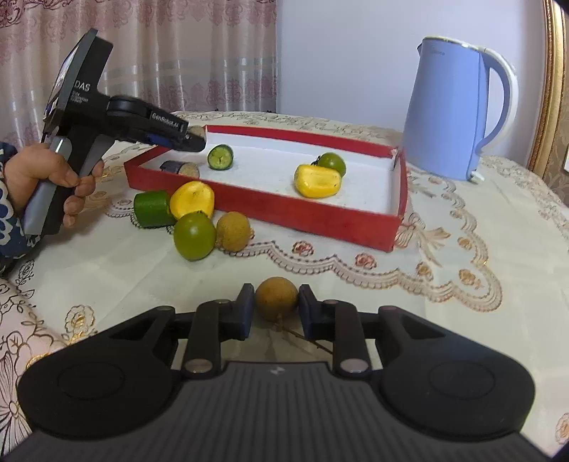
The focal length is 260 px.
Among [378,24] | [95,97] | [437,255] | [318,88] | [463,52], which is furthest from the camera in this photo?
[318,88]

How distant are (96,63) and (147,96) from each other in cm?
96.4

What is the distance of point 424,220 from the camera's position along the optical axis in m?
0.255

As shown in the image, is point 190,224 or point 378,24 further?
point 378,24

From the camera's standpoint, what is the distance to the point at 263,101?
1348mm

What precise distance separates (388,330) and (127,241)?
228mm

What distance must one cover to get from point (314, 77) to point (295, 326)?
1272 mm

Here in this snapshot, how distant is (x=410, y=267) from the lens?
7.78 inches

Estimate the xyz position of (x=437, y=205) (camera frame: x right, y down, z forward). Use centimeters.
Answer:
(19.9, -2.7, 28.5)

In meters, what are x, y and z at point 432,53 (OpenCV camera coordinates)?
(0.246, -0.275, 0.298)

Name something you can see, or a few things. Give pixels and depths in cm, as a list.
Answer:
- box [320,220]: 21.7 cm
- blue kettle [459,106]: 30.8 cm
- round green fruit [332,161]: 30.0 cm
- round brown fruit [277,297]: 13.4 cm

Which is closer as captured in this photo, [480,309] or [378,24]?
[480,309]

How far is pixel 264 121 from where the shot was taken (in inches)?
22.44

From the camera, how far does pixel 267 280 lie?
0.141 meters

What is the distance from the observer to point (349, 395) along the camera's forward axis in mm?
46

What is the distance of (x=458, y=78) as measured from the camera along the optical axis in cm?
28.6

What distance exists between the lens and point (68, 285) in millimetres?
165

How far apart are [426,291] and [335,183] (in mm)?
152
